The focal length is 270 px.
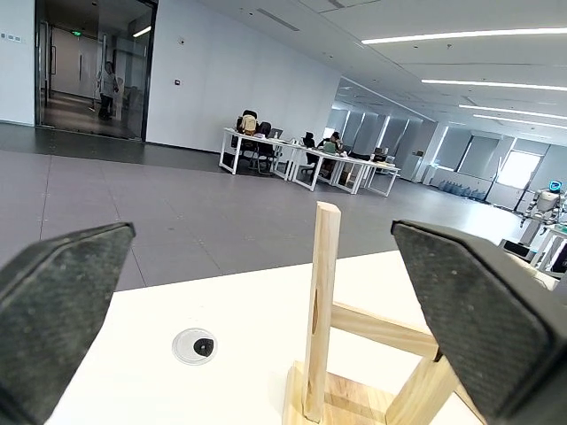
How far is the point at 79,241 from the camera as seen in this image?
6.9cm

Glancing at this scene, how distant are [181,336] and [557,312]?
389 millimetres

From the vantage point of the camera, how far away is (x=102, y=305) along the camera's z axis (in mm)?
79

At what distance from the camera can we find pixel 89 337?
7.3 cm

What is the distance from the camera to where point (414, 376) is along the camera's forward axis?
280mm

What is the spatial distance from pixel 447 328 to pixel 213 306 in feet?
1.340

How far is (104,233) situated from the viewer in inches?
3.14

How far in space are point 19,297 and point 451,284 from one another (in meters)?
0.093

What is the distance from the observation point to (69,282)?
6.5 cm

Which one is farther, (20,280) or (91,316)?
(91,316)

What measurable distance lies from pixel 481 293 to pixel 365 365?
0.407m

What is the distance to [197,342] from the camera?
35.9 cm

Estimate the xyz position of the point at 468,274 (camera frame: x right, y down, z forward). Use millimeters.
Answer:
(43, 12, 61)

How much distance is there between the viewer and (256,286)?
20.14 inches

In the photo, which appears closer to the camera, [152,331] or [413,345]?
[413,345]

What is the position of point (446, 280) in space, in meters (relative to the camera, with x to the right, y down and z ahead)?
(0.042, 0.015, 0.068)

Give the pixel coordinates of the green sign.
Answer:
[78, 33]

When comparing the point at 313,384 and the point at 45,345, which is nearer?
the point at 45,345
